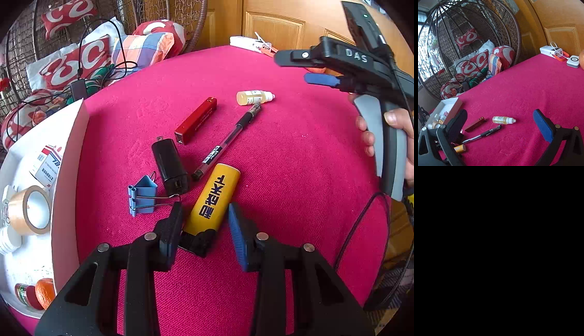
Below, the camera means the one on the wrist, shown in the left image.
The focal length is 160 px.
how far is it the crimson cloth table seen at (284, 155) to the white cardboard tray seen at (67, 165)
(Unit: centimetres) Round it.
~23cm
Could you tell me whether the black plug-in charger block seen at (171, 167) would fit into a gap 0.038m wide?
Yes
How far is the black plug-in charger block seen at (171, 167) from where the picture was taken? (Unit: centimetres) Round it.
~12cm
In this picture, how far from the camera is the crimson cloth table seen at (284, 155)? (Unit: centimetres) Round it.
~16cm
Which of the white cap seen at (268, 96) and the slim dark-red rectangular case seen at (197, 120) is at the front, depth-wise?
The slim dark-red rectangular case
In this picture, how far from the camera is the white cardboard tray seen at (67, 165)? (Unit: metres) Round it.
~0.12m
